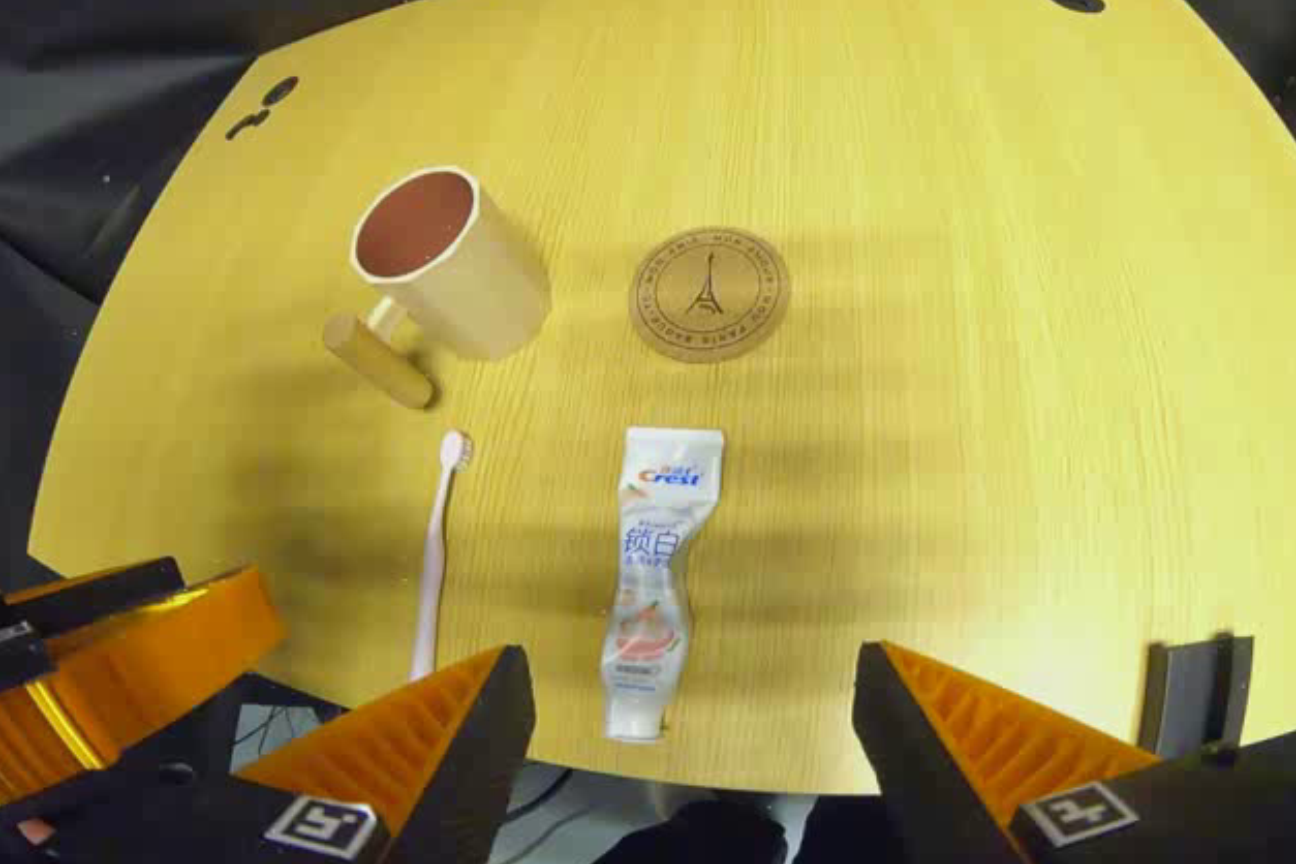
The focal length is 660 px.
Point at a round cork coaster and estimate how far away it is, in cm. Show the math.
Pixel: (714, 288)
Edges: (633, 295), (788, 295)
Span in pixels = 788 - 633 = 155 px
Physical span: about 8.8 cm
Distance = focal length * physical span / span in pixels = 660 * 8.8 / 155 = 37.5 cm
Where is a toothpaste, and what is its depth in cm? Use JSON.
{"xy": [668, 468], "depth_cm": 30.9}
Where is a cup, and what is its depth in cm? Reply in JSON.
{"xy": [449, 261], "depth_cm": 29.9}
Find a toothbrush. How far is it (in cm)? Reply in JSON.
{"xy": [457, 443], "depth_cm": 35.3}
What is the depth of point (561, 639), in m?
0.30
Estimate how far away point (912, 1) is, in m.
0.46
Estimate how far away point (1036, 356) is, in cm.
30.5
